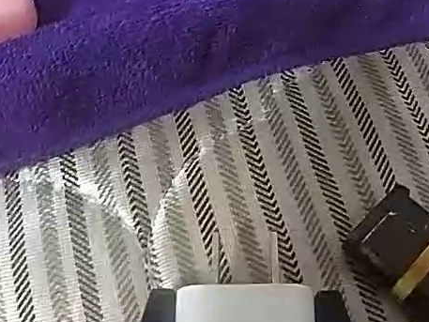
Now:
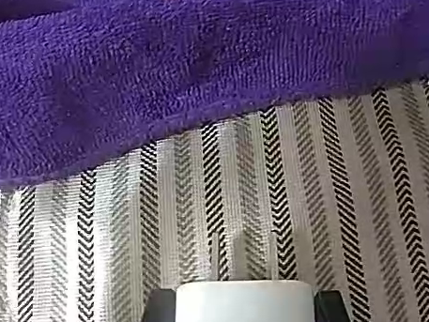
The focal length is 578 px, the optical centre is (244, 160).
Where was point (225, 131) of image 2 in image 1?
out of view
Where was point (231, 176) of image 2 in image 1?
out of view
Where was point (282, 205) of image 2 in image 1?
out of view
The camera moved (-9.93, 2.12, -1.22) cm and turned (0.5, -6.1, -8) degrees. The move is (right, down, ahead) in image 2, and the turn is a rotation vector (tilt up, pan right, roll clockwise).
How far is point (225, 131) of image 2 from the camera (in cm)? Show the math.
In image 1: out of view, so can't triangulate
Depth ≈ 15.1 cm
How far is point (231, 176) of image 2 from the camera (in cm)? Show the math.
In image 1: out of view, so can't triangulate
Depth ≈ 14.5 cm
